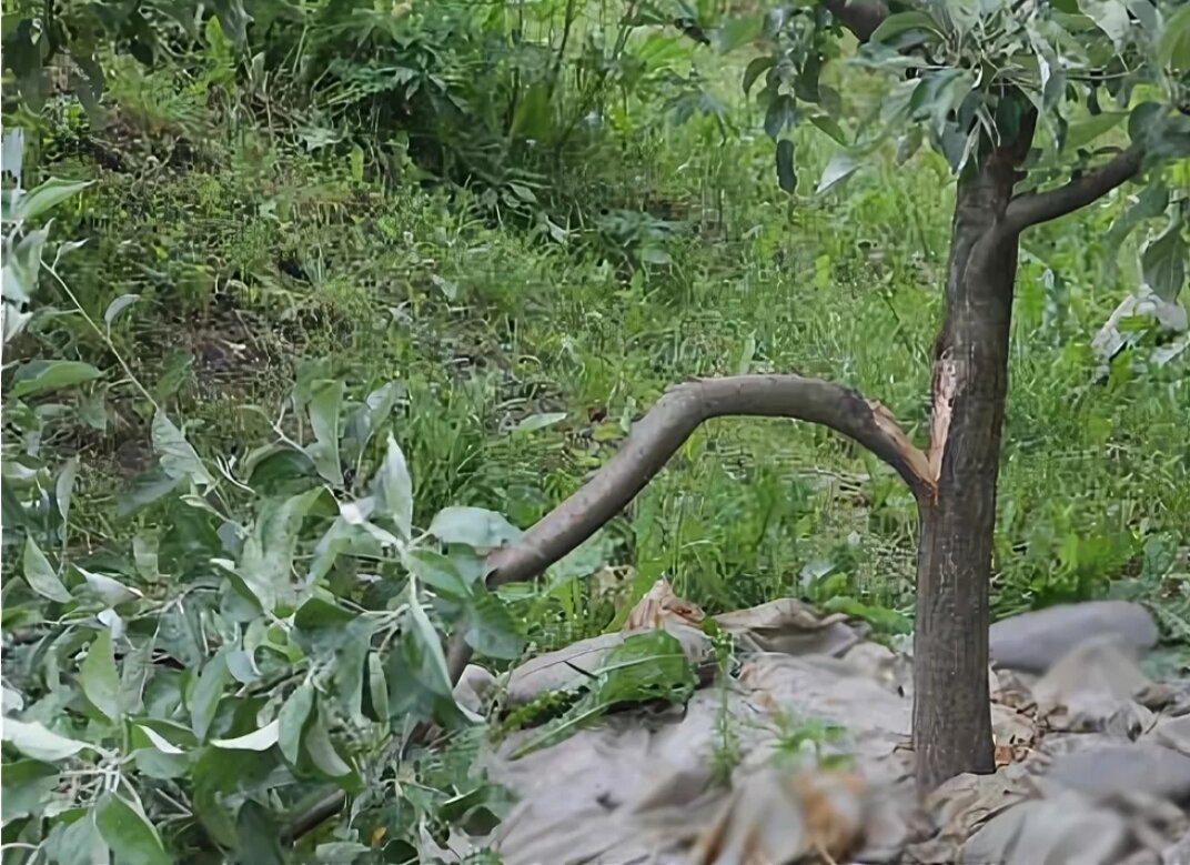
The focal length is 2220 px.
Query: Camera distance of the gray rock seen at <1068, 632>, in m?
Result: About 3.22 m
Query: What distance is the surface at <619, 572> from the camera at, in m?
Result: About 3.24 m
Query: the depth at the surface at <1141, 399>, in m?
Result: About 3.45 m
